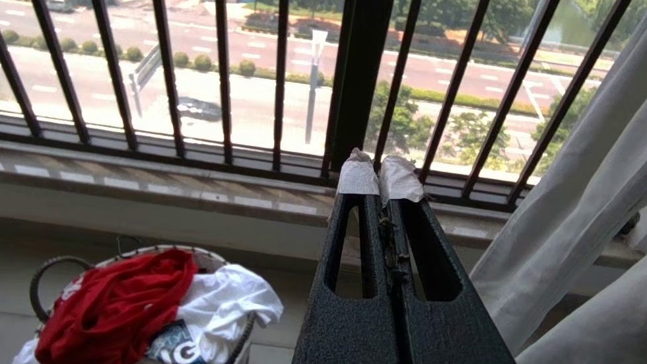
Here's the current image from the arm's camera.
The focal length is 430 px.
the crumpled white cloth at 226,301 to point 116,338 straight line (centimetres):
20.1
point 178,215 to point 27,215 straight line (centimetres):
51.8
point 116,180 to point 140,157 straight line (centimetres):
8.7
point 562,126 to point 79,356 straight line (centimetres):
115.1
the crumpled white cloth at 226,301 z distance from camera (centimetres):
82.9
